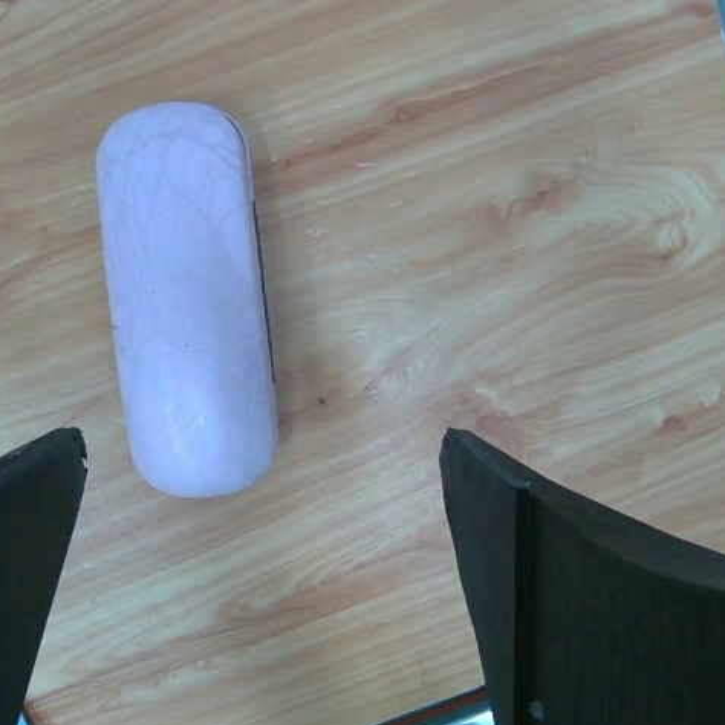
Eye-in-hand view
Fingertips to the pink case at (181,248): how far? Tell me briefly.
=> Estimated at 12.6 cm.
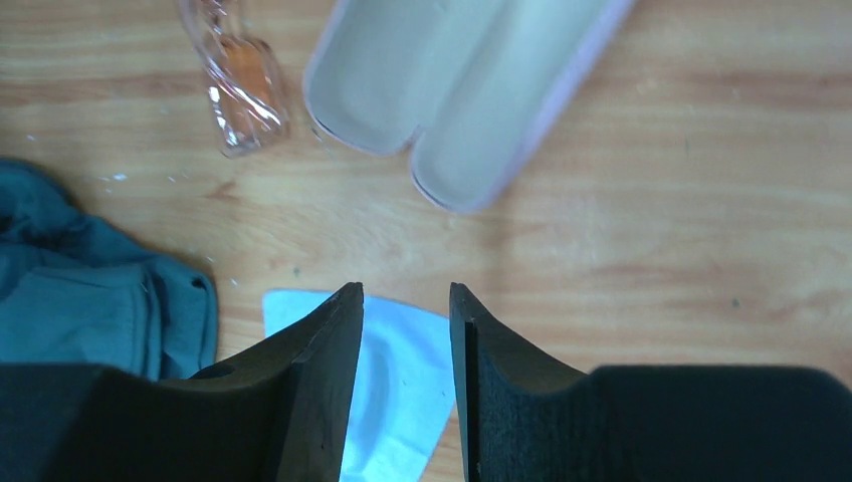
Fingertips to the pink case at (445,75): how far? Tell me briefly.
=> Estimated at 12.6 cm.
